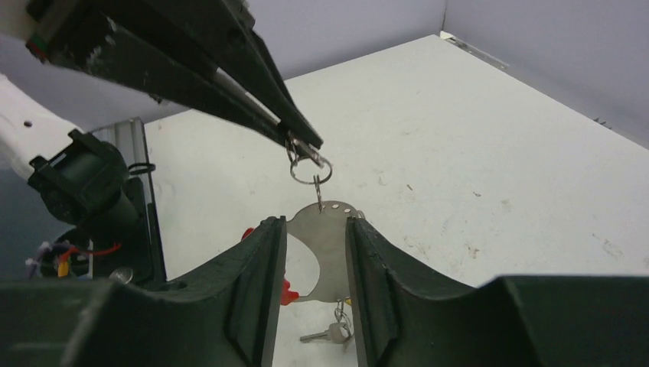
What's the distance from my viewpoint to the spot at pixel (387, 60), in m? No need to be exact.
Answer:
0.75 metres from the camera.
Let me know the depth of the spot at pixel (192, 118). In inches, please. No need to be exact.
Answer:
Maybe 26 inches.
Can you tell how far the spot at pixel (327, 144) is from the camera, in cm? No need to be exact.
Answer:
The camera is 56 centimetres from the spot at pixel (327, 144).
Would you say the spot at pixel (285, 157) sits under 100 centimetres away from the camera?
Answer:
Yes.
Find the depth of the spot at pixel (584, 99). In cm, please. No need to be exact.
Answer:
Approximately 60 centimetres.
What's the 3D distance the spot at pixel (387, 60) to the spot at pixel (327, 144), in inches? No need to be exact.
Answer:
Somewhere around 12 inches.
